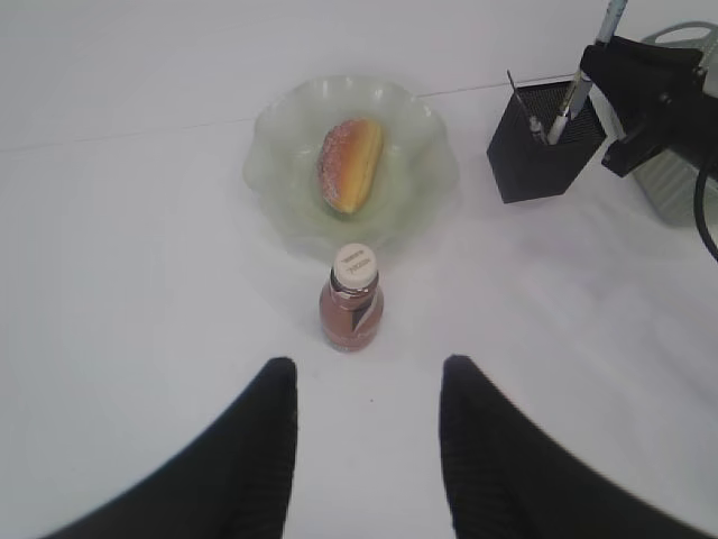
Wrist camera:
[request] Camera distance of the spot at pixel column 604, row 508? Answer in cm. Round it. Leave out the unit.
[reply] 7
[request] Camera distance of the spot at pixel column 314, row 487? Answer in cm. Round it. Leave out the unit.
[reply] 49
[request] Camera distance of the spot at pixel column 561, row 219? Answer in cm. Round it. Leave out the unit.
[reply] 61
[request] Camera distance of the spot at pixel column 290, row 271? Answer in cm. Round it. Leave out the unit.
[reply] 57
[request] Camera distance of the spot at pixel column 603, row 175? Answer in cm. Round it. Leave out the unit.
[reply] 64
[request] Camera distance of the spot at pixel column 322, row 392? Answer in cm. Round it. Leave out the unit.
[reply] 52
